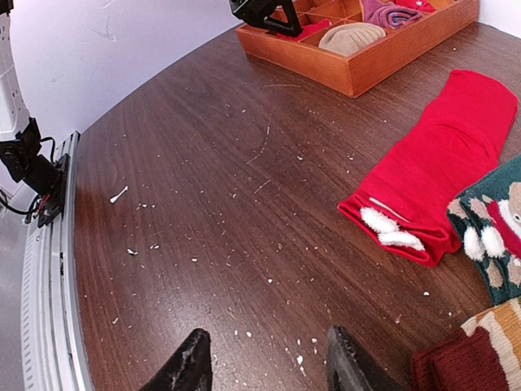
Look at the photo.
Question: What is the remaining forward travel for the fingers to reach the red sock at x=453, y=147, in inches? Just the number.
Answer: 4.9

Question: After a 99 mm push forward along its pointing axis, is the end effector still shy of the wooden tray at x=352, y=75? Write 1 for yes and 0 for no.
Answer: 1

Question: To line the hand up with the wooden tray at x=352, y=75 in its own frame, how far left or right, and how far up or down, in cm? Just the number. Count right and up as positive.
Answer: [8.8, 9.7]

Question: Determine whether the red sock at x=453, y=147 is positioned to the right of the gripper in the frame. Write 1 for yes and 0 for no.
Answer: 1

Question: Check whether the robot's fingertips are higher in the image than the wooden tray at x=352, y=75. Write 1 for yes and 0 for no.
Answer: 0

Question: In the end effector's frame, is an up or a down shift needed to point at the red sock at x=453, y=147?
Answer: up

